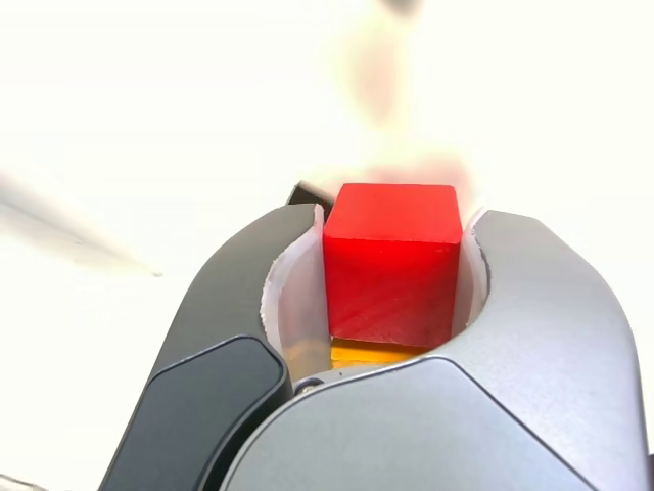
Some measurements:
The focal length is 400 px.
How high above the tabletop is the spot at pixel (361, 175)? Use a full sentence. Measured up from the tabletop, the spot at pixel (361, 175) is at 0 mm.
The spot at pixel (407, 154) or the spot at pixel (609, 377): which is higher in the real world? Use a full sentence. Of the spot at pixel (407, 154) and the spot at pixel (609, 377), the spot at pixel (609, 377) is higher.
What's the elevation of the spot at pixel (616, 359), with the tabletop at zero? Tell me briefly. The spot at pixel (616, 359) is 139 mm above the tabletop.
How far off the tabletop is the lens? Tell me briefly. The lens's height over the tabletop is 184 mm.
